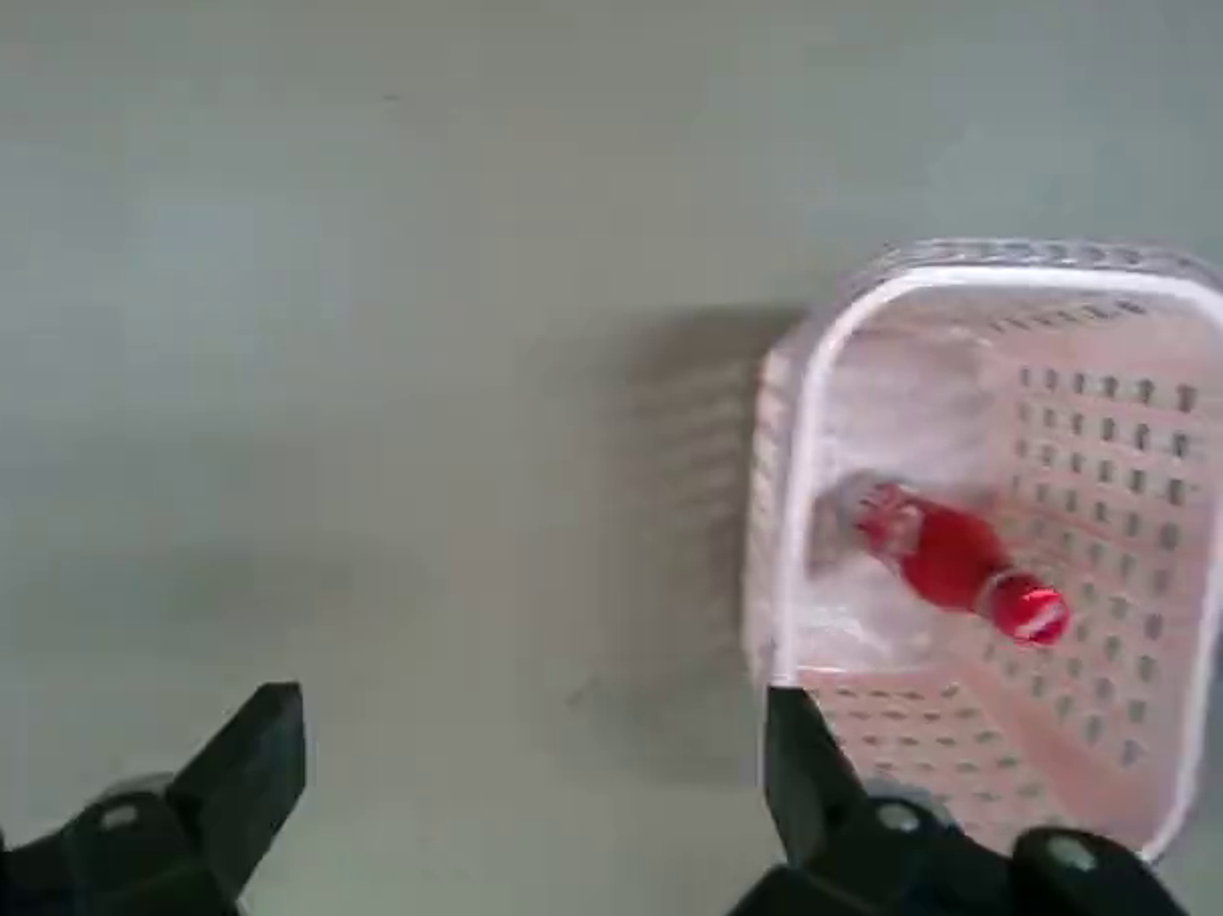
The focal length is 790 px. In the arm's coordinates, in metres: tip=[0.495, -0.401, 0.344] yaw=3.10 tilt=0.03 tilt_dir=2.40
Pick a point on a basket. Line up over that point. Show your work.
Basket: pixel (780, 531)
Where the gripper would land: (564, 443)
Gap right in the picture ≈ 0.096 m
Gap up in the picture ≈ -0.015 m
Picture right, in the arm's axes = (cos(yaw), sin(yaw)) = (cos(3.10), sin(3.10)) = (-0.999, 0.042)
Picture up, in the arm's axes = (-sin(yaw), cos(yaw)) = (-0.042, -0.999)
Move = gap right × picture right + gap up × picture up = 0.096 × (-0.999, 0.042) + (-0.015) × (-0.042, -0.999) = (-0.095, 0.019) m
Target = tip + move = (0.495, -0.401) + (-0.095, 0.019) = (0.400, -0.382) m
Distance to move = √((-0.095)² + 0.019²) = 0.097 m
Lined up before the move (within 0.02 m)? 0.097 ≥ 0.02, so no
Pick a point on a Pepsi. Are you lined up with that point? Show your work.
Pepsi: pixel (953, 561)
Where the gripper would land: (564, 443)
Gap right in the picture ≈ 0.186 m
Gap up in the picture ≈ -0.036 m
Picture right, in the arm's axes = (cos(yaw), sin(yaw)) = (cos(3.10), sin(3.10)) = (-0.999, 0.042)
Picture up, in the arm's axes = (-sin(yaw), cos(yaw)) = (-0.042, -0.999)
Move = gap right × picture right + gap up × picture up = 0.186 × (-0.999, 0.042) + (-0.036) × (-0.042, -0.999) = (-0.184, 0.044) m
Target = tip + move = (0.495, -0.401) + (-0.184, 0.044) = (0.311, -0.357) m
Distance to move = √((-0.184)² + 0.044²) = 0.189 m
Lined up (within 0.02 m)? 0.189 ≥ 0.02, so no
